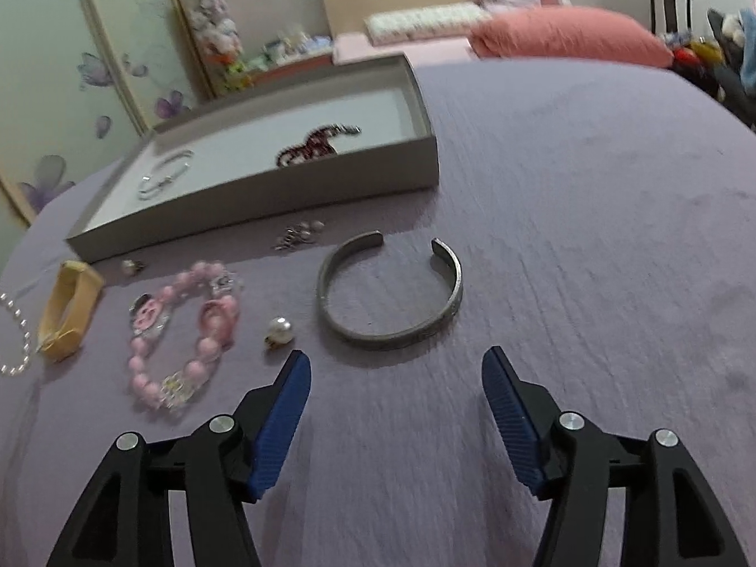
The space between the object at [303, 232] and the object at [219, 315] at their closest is 30 millimeters.
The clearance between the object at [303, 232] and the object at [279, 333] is 53 millimeters.
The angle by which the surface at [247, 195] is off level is 88°.
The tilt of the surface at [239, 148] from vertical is 90°.
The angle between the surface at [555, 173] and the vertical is 90°.
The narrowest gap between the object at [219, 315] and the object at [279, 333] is 18 millimeters.
